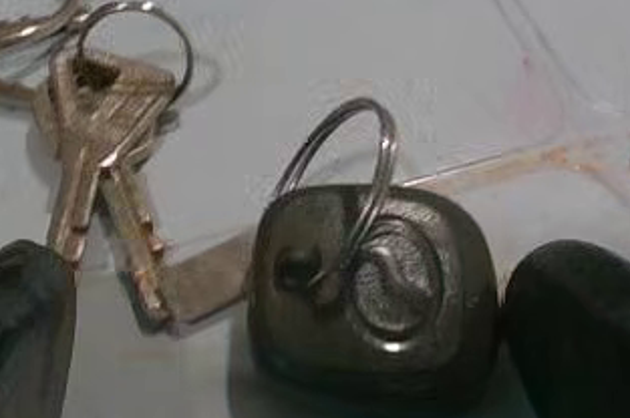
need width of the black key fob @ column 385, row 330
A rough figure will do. My estimate is 3 centimeters.
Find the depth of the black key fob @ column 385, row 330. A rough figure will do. About 9 centimeters from the camera.
